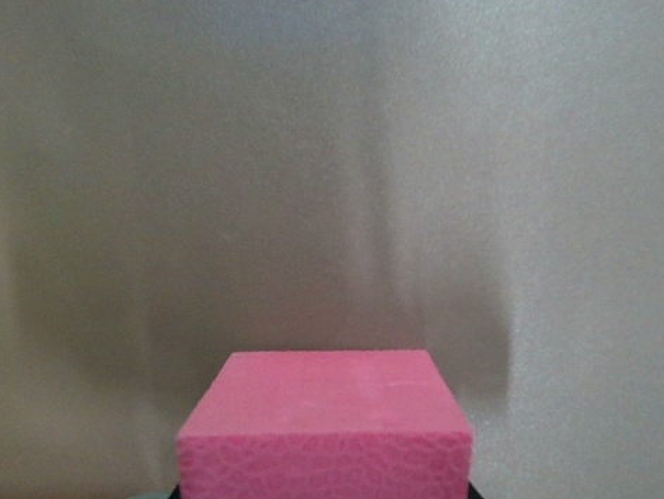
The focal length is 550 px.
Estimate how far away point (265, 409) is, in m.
0.116
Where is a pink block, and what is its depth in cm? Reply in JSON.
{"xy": [324, 461], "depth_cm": 10.5}
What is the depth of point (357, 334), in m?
0.167
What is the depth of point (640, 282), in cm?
16.2
